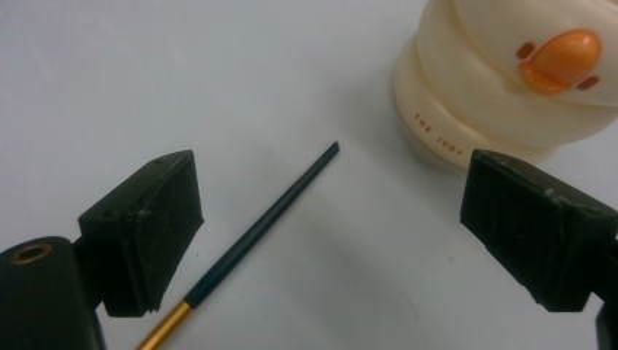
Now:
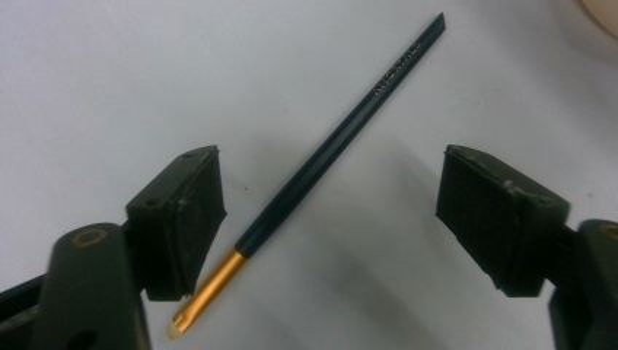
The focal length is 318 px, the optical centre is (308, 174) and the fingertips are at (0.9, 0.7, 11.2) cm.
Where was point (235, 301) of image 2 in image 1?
[181, 347]
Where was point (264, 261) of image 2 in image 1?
[207, 316]
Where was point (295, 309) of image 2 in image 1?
out of view
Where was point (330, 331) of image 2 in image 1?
out of view
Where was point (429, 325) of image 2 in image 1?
out of view
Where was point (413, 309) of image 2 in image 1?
out of view
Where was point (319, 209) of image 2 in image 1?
[256, 268]
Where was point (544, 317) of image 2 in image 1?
out of view
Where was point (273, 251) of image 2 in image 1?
[215, 307]
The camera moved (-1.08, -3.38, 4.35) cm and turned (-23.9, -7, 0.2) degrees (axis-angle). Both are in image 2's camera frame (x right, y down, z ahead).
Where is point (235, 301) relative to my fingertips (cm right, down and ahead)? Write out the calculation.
Match in image 1: (181, 347)
Lens distortion: small
Without the rotation = (181, 347) rotated by (23.9, 7, -0.2) degrees = (237, 197)
Shift in y = 197 - 301 = -104 px
Pixels from centre = 197 - 174 = 23 px
Depth = (focal length × move down - pixels from centre × move ahead) / shift = (318 × (-3.38) - 23 × 4.35) / (-104) = (-1074.84 - 100.05) / (-104) = -1174.89 / (-104) = 11.3 cm
Right of the camera = (x - centre x) × depth / focal length = (235 - 308) × 11.3 / 318 = -2.6 cm
Down from the camera = (y - centre y) × depth / focal length = (301 - 174) × 11.3 / 318 = 4.5 cm
Offset = (right, down, depth) - fingertips = (-2.6, 4.5, 11.3) - (0.9, 0.7, 11.2) = (-3.5, 3.8, 0.1) cm
Between the fingers? no
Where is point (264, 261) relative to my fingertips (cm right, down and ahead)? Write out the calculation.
Match in image 1: (207, 316)
Lens distortion: small
Without the rotation = (207, 316) rotated by (23.9, 7, -0.2) degrees = (256, 173)
Shift in y = 173 - 261 = -88 px
Pixels from centre = 173 - 174 = -1 px
Depth = (focal length × move down - pixels from centre × move ahead) / shift = (318 × (-3.38) - (-1) × 4.35) / (-88) = (-1074.84 - (-4.35)) / (-88) = -1070.49 / (-88) = 12.2 cm
Right of the camera = (x - centre x) × depth / focal length = (264 - 308) × 12.2 / 318 = -1.7 cm
Down from the camera = (y - centre y) × depth / focal length = (261 - 174) × 12.2 / 318 = 3.3 cm
Offset = (right, down, depth) - fingertips = (-1.7, 3.3, 12.2) - (0.9, 0.7, 11.2) = (-2.6, 2.6, 1.0) cm
Between the fingers? no
